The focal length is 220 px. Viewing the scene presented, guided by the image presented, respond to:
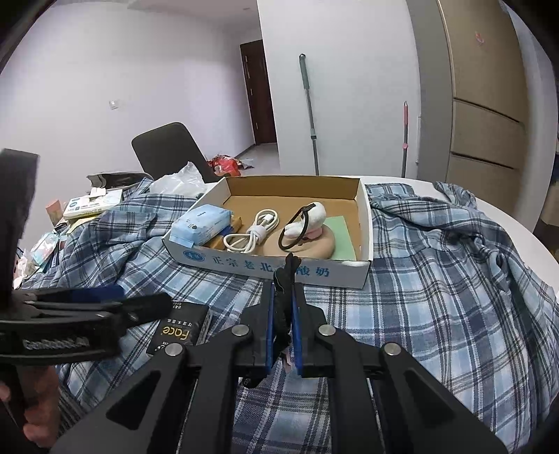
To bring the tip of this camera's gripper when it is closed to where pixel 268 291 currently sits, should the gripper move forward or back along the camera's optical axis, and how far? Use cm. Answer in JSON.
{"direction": "back", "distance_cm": 1.9}

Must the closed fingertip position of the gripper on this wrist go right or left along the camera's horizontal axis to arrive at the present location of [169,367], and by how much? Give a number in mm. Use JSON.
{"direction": "left", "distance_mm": 38}

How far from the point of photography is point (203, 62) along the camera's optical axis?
2.102m

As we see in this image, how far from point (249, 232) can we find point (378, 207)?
7.90 inches

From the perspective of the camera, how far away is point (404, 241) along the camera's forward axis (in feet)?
0.810

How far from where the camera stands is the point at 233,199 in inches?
14.99

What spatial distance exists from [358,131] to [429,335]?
129.3 cm

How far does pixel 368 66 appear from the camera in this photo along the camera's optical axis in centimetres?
89.0

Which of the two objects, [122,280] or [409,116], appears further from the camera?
[409,116]

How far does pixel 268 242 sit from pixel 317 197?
0.142 meters

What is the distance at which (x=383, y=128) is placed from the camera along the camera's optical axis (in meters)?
1.093

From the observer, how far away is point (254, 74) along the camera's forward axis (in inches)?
124.76

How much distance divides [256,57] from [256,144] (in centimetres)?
179.0

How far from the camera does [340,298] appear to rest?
0.196 meters

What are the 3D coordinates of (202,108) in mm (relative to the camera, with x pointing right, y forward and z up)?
(-995, 2330, 1629)

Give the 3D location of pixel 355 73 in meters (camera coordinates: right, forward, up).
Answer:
(0.451, 0.945, 0.935)

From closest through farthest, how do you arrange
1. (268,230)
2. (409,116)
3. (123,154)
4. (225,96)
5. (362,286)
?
1. (362,286)
2. (268,230)
3. (409,116)
4. (123,154)
5. (225,96)

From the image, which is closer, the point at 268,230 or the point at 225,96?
the point at 268,230

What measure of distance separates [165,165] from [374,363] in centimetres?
108.6

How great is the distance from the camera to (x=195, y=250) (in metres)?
0.227

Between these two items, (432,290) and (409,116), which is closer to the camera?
(432,290)

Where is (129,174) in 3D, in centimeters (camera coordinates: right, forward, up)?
(-41.8, 48.2, 16.6)

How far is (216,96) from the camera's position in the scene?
100.72 inches

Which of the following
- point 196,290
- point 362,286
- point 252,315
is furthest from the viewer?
point 196,290

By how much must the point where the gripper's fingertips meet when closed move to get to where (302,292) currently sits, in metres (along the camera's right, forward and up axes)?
(0.012, -0.020, 0.005)

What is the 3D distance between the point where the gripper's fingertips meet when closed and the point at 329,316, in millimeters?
79

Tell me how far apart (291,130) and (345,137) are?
347mm
